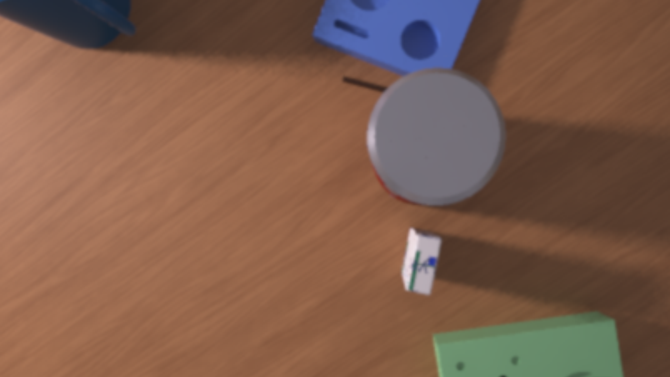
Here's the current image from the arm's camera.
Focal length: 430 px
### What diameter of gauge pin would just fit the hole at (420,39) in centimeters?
2.9

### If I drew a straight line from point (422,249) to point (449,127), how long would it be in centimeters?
7.7

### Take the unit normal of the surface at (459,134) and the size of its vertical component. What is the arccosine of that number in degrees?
0

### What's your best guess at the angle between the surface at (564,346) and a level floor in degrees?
0

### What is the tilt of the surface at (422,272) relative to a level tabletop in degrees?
0

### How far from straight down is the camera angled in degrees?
7

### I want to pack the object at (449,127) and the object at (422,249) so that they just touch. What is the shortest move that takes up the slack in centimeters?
1.8

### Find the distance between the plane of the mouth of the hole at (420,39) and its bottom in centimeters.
1.3

